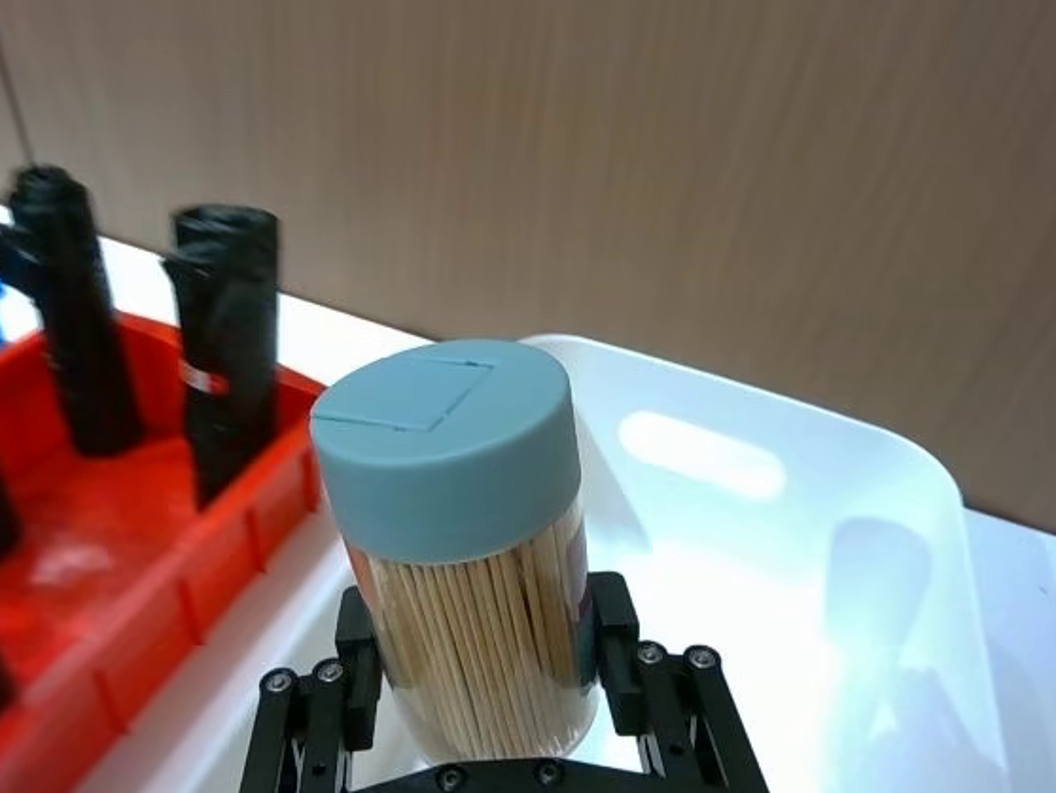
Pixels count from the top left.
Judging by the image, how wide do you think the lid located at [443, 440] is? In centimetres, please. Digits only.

4.2

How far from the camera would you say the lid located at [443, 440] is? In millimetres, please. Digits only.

117

